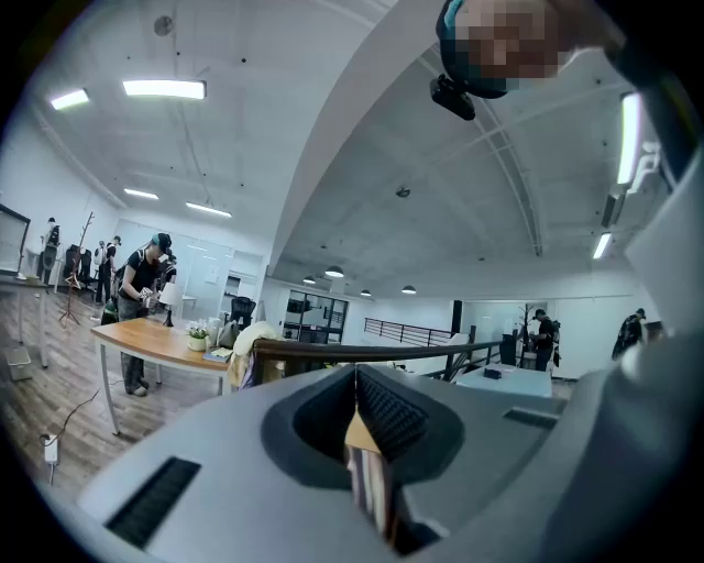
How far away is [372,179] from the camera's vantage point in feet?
8.126

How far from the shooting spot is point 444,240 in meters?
3.745

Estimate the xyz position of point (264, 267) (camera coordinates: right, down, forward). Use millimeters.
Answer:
(-2435, -399, 4309)

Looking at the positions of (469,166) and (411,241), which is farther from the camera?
(411,241)

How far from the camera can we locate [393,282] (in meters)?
5.927

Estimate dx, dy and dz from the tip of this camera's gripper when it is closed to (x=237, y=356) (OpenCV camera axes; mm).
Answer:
(-484, 259, 464)

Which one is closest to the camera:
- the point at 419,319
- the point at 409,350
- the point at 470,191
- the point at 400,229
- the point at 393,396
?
the point at 393,396

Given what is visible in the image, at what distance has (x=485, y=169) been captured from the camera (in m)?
1.720

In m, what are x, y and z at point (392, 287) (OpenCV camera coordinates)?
(1.478, 0.204, 5.902)

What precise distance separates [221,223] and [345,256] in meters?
4.012

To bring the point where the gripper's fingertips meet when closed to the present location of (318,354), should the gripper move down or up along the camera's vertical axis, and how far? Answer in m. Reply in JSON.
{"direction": "down", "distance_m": 0.267}

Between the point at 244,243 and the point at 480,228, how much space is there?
5899mm

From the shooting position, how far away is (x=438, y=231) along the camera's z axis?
3.466 metres

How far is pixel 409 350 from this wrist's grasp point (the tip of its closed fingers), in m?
0.992

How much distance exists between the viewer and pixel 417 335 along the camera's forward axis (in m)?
5.352

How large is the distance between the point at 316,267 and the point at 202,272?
372.0 cm

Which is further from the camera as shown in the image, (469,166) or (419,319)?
(419,319)

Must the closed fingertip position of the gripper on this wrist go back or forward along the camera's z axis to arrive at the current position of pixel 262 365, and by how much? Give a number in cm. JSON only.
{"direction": "forward", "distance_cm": 46.8}

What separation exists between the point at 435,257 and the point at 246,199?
5534 mm

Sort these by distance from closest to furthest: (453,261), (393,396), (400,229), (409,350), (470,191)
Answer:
1. (393,396)
2. (409,350)
3. (470,191)
4. (400,229)
5. (453,261)

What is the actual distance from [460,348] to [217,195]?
5714 millimetres

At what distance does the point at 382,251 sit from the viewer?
16.221 feet

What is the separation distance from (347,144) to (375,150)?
1.329ft

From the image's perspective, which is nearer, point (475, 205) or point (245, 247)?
point (475, 205)

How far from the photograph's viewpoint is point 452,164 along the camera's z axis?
6.035 ft

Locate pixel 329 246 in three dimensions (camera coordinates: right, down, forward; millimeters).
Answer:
(-703, -1120, 5158)

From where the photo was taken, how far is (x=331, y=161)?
953mm
